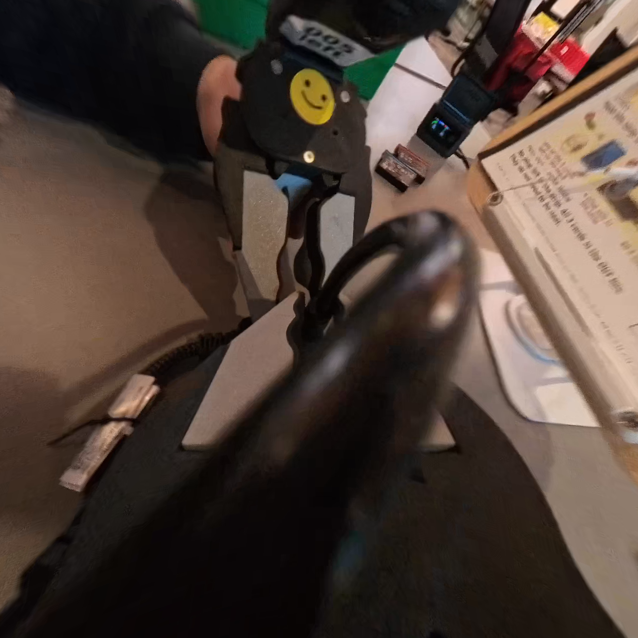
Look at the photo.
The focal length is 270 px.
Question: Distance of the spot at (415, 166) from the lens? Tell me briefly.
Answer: It's about 15.3 in away.

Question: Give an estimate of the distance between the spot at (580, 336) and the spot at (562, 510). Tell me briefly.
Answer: 6.3 in or so.

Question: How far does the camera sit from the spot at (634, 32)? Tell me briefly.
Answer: Its depth is about 160.5 in.

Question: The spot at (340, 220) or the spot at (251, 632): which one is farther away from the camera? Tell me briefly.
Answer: I think the spot at (340, 220).

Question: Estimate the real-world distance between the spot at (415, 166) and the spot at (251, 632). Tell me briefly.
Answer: 18.3 in or so.

